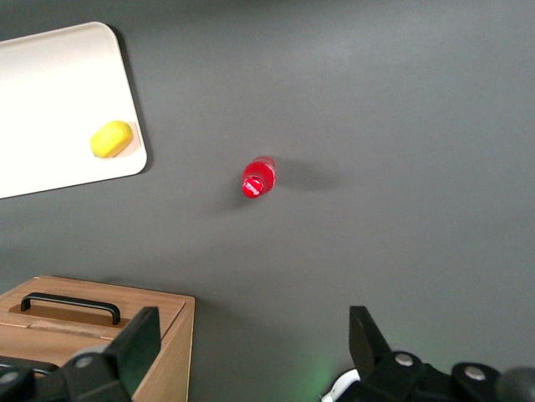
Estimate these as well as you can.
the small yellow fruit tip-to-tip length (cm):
8
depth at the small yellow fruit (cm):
56
